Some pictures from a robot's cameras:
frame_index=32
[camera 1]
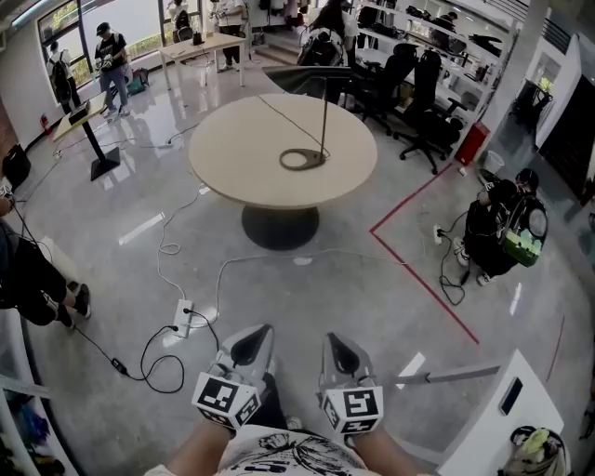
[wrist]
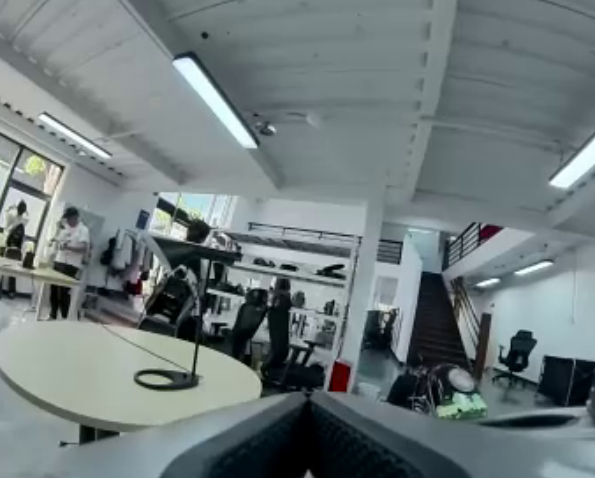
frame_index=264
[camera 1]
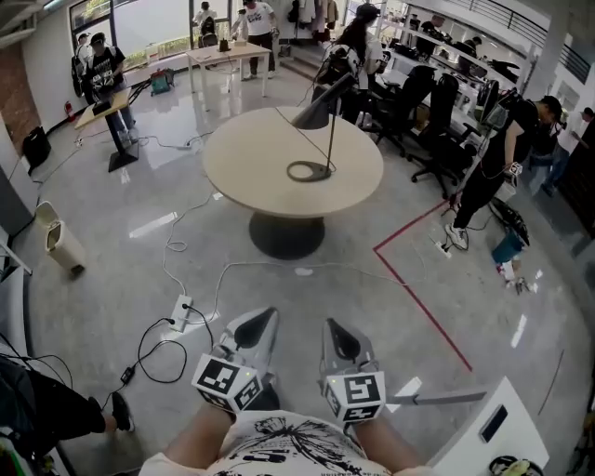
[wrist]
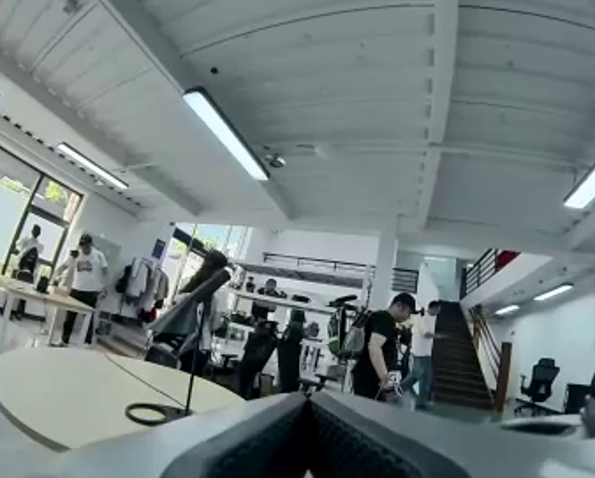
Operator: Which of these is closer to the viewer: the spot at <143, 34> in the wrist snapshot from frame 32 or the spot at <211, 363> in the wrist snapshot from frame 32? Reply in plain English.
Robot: Measured from the camera, the closer of the spot at <143, 34> in the wrist snapshot from frame 32 and the spot at <211, 363> in the wrist snapshot from frame 32 is the spot at <211, 363> in the wrist snapshot from frame 32.
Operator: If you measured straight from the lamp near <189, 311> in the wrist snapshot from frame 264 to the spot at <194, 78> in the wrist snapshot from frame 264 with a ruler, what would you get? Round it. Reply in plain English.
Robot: A string stretched from the lamp near <189, 311> in the wrist snapshot from frame 264 to the spot at <194, 78> in the wrist snapshot from frame 264 would measure 1.8 meters.
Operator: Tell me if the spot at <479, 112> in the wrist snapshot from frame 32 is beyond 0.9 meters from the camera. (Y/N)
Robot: Y
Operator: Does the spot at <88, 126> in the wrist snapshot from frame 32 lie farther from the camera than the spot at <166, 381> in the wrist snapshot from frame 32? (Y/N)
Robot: Y
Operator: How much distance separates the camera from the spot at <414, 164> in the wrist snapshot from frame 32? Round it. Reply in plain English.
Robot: From where the picture was taken, the spot at <414, 164> in the wrist snapshot from frame 32 is about 2.3 meters away.
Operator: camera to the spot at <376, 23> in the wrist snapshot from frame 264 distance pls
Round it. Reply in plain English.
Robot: The spot at <376, 23> in the wrist snapshot from frame 264 has a depth from the camera of 1.2 meters.
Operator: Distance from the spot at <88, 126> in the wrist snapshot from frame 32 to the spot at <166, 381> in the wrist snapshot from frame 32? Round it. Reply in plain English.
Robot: The real-world distance between the spot at <166, 381> in the wrist snapshot from frame 32 and the spot at <88, 126> in the wrist snapshot from frame 32 is approximately 3.1 meters.
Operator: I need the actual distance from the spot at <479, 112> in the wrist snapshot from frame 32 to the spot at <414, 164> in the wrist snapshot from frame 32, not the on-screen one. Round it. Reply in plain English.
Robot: Taking depth into account, the spot at <479, 112> in the wrist snapshot from frame 32 and the spot at <414, 164> in the wrist snapshot from frame 32 are 0.8 meters apart.
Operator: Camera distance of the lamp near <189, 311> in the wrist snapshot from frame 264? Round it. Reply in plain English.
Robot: From the lens, the lamp near <189, 311> in the wrist snapshot from frame 264 is about 0.7 meters away.
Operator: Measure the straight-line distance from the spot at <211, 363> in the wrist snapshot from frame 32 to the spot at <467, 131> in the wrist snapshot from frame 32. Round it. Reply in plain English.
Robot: A string stretched from the spot at <211, 363> in the wrist snapshot from frame 32 to the spot at <467, 131> in the wrist snapshot from frame 32 would measure 2.4 meters.
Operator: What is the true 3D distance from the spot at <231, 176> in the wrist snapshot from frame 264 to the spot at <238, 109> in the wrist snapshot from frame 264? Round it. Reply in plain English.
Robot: The segment joining the spot at <231, 176> in the wrist snapshot from frame 264 and the spot at <238, 109> in the wrist snapshot from frame 264 has a length of 1.1 meters.
